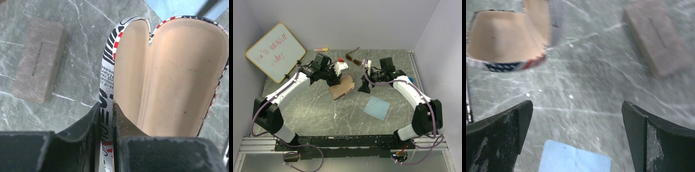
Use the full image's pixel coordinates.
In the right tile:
Question: Roughly how far is the brown rectangular case at x=657, y=43 from the light blue cloth at x=573, y=159 in the actual scene?
(a) 9.7 centimetres
(b) 27.1 centimetres
(c) 16.2 centimetres
Answer: b

Question: Compute the depth difference, the spot at x=561, y=45 minus the light blue cloth at x=573, y=159.
(a) 1.4 centimetres
(b) 4.8 centimetres
(c) 2.6 centimetres
Answer: b

Question: Say whether the spot at x=604, y=40 sits closer to the lens than the spot at x=654, y=46 does.
(a) Yes
(b) No
Answer: b

Question: Quick sanity check: the spot at x=534, y=144 more than 13 centimetres out from the camera?
(a) No
(b) Yes
Answer: b

Question: distance camera the brown rectangular case at x=657, y=43
(a) 46.5 centimetres
(b) 28.3 centimetres
Answer: b

Question: In the actual world, the spot at x=667, y=99 is how far from the spot at x=534, y=144?
(a) 53.2 centimetres
(b) 14.4 centimetres
(c) 102.1 centimetres
(d) 27.7 centimetres
Answer: d

Question: Depth estimate for the spot at x=655, y=85, please.
(a) 111.7 centimetres
(b) 58.2 centimetres
(c) 15.8 centimetres
(d) 30.3 centimetres
Answer: d

Question: Along the viewing direction, how far away is the spot at x=667, y=99?
(a) 29.5 centimetres
(b) 12.1 centimetres
(c) 46.1 centimetres
(d) 18.9 centimetres
Answer: a

